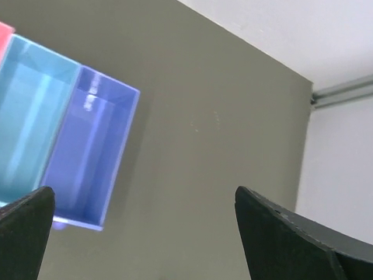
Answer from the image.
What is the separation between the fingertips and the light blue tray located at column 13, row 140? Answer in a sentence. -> Distance from the claw tips to the light blue tray located at column 13, row 140 is estimated at 26.8 cm.
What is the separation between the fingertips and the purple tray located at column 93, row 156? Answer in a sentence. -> Distance from the claw tips to the purple tray located at column 93, row 156 is estimated at 26.3 cm.
